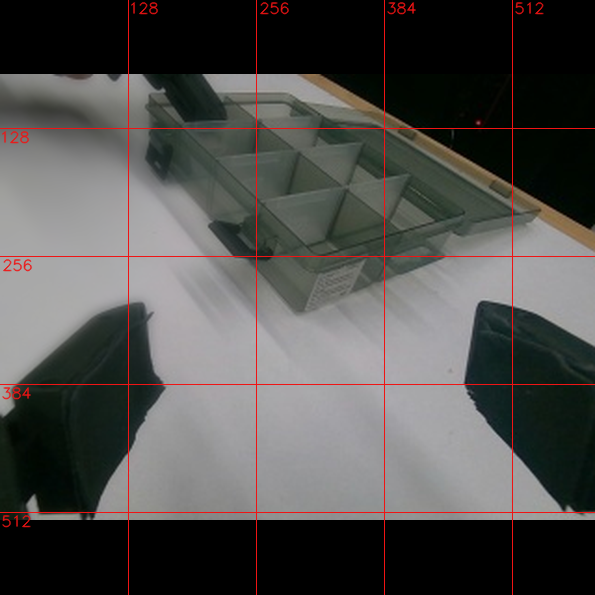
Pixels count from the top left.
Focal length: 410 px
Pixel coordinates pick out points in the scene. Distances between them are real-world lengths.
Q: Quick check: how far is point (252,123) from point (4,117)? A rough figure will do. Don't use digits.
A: seven inches
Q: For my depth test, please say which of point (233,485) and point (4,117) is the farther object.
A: point (4,117)
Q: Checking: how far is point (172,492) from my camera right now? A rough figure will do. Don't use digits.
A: five inches
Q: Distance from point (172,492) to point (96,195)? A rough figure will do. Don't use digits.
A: eight inches
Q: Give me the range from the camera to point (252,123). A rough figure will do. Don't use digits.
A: eleven inches
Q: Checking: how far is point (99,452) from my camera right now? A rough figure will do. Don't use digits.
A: three inches
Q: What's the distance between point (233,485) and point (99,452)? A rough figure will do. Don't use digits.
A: four inches
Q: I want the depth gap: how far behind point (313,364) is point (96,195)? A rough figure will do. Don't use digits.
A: two inches
